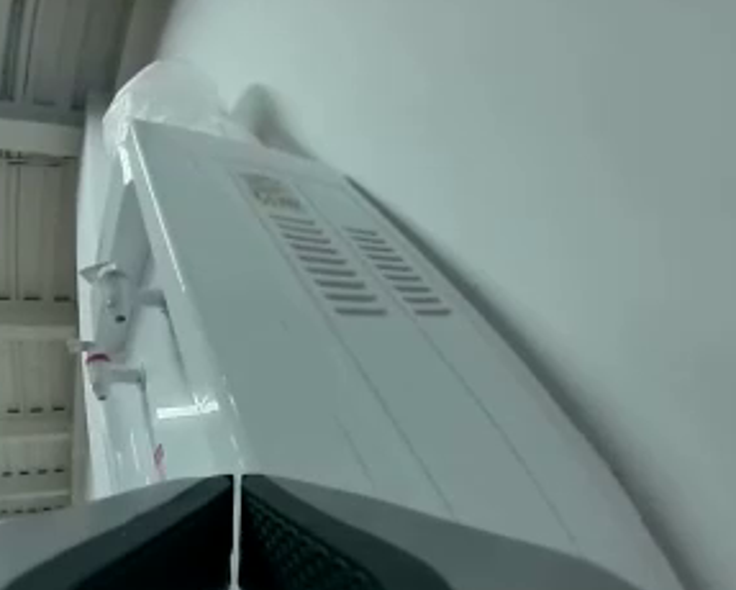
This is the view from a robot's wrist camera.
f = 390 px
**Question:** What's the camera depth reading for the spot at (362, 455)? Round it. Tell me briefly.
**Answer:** Approximately 16 centimetres.

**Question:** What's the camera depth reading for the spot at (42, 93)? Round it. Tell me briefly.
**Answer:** Approximately 153 centimetres.

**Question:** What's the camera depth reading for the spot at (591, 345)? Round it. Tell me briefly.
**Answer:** Approximately 31 centimetres.

